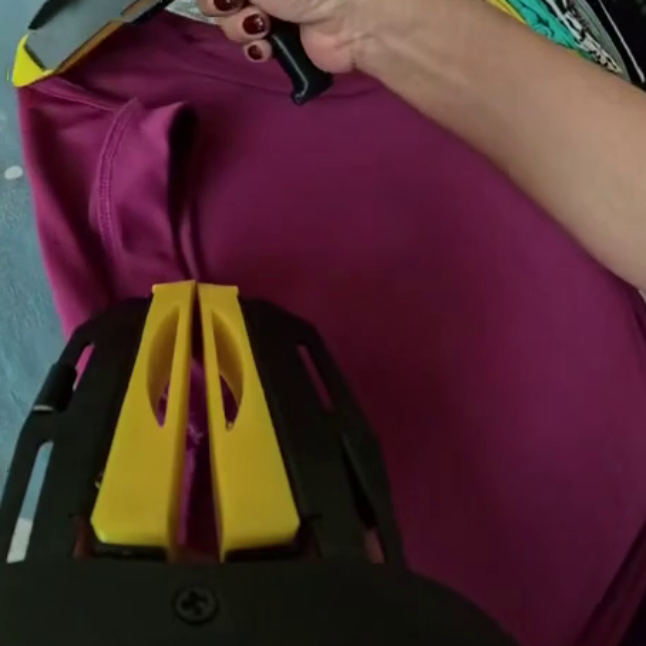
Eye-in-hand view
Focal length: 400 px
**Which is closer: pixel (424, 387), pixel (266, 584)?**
pixel (266, 584)

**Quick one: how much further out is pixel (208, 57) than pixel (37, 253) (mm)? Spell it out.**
eighty millimetres

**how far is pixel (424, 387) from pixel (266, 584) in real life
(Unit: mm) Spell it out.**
one hundred eighty-four millimetres

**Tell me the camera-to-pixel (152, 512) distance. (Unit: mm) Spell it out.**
sixty millimetres

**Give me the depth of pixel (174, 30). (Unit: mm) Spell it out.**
two hundred twenty-six millimetres

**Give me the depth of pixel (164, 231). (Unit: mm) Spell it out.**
one hundred seventy-seven millimetres

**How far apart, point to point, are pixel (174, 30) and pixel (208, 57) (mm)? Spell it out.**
thirty-six millimetres

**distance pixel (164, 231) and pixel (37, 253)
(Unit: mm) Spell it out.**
sixty-four millimetres

